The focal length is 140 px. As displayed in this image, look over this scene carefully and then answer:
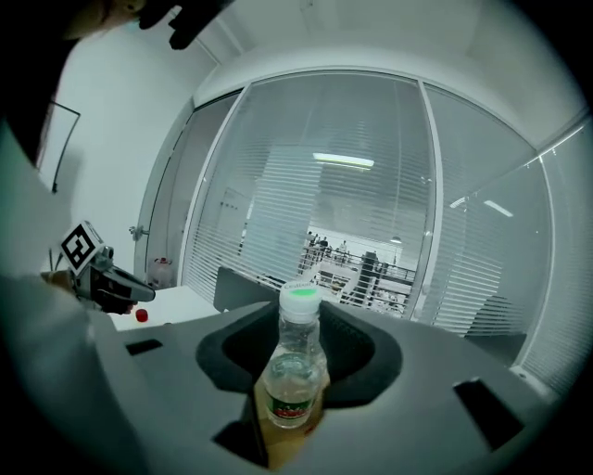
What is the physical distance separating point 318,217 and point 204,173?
2.624 ft

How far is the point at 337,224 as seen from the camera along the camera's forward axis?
1.846 feet

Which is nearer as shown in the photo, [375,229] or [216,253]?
[375,229]

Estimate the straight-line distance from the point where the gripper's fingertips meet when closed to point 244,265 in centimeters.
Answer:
64.8

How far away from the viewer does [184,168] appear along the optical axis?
1.597 meters

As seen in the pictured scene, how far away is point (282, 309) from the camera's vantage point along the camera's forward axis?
0.105 meters

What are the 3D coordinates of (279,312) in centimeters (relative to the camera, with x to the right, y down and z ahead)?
(-1.5, 6.3, 10.5)

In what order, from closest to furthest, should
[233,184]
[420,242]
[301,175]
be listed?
[420,242], [301,175], [233,184]

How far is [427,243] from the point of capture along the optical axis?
0.420m

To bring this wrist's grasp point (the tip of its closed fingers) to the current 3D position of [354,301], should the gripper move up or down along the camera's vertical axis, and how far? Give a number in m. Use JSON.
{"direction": "down", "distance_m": 0.212}

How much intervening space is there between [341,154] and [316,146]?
131 mm

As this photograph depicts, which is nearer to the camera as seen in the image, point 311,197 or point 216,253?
point 311,197

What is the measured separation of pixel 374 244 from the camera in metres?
0.506

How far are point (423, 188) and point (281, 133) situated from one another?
749mm

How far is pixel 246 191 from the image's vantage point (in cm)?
71.5

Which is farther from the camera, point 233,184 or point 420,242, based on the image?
point 233,184

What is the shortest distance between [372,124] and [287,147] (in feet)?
1.449

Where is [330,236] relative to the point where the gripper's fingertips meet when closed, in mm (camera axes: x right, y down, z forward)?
(144, -49, 463)

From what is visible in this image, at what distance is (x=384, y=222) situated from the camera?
498 mm

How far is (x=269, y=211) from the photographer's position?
0.667 meters

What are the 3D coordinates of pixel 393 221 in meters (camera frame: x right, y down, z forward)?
(0.376, -0.054, 0.484)

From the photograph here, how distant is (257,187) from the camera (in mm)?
695

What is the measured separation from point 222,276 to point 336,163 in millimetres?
753

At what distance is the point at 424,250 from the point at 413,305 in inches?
8.35

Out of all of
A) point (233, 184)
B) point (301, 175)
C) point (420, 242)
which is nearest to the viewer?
point (420, 242)

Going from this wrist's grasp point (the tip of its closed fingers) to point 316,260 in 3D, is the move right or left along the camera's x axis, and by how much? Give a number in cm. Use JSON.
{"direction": "right", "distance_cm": 8.8}

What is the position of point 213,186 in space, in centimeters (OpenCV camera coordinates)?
(-53.6, -31.0, 79.7)
